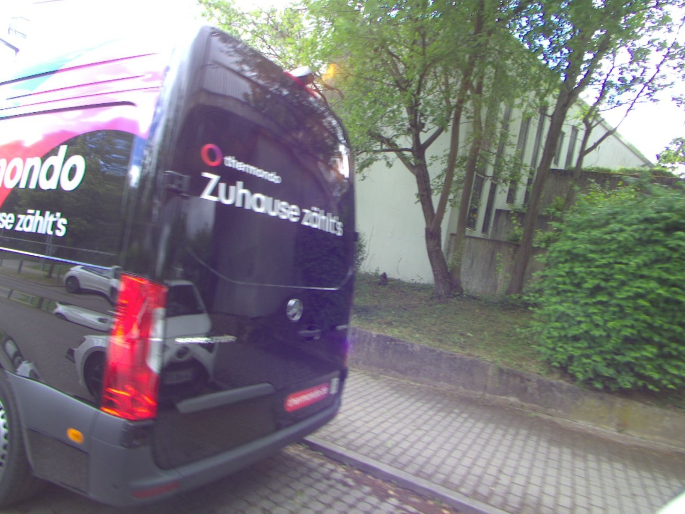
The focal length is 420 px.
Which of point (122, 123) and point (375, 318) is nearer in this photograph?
point (122, 123)

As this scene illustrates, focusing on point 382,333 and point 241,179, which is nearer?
point 241,179

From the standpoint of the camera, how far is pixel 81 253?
2.00 m

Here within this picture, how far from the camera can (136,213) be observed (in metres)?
1.77

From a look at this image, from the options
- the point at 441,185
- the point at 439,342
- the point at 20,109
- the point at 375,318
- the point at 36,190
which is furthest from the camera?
the point at 441,185

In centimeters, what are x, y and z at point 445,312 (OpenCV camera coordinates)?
(187, 97, 774)

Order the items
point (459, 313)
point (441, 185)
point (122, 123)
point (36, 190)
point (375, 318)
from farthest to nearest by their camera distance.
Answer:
point (441, 185) → point (459, 313) → point (375, 318) → point (36, 190) → point (122, 123)

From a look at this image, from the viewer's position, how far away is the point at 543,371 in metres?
5.67

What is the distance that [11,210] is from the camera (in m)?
2.44

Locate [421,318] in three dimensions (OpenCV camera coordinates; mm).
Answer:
(1350, 1019, 7272)

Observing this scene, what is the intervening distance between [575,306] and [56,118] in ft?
18.0

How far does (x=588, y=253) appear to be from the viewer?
5.17 m

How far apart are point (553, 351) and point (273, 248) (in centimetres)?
503

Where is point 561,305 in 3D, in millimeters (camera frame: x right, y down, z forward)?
(2845, 602, 5579)

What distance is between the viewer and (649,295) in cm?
476

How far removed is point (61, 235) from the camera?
2029 millimetres

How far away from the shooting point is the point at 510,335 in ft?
22.2

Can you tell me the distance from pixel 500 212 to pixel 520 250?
11.0 feet

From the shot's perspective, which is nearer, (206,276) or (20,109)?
(206,276)

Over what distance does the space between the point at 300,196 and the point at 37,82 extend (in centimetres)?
165

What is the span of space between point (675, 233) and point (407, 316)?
12.4 ft

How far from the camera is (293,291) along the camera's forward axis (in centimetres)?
249

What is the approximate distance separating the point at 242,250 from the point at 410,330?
5044mm
